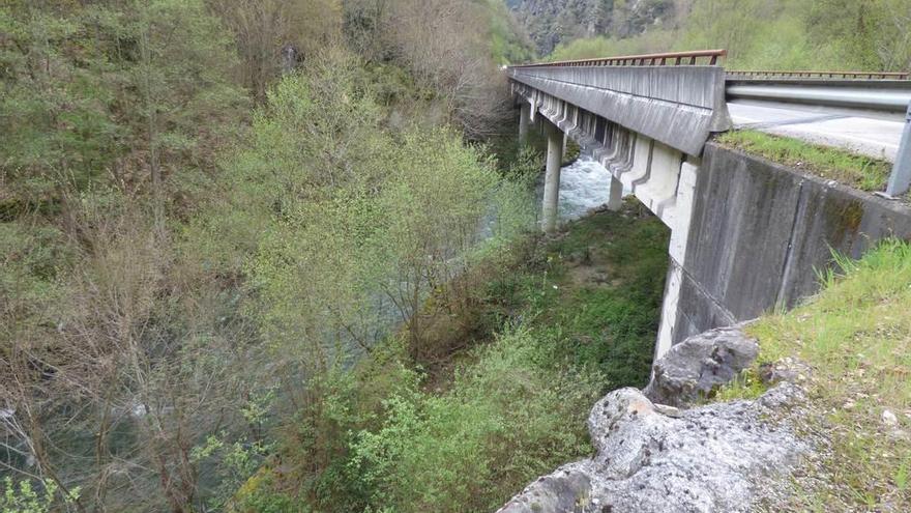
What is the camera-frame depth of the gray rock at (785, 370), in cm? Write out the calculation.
Edges: (758, 370), (812, 371)
Actual size across the line of sight: about 30.4 cm
Size in the image = sqrt((812 - 758)^2 + (371 - 370)^2) = 54 px
Focal length: about 470 px
Depth = focal length * actual size / size in the image = 470 * 30.4 / 54 = 264.6 cm
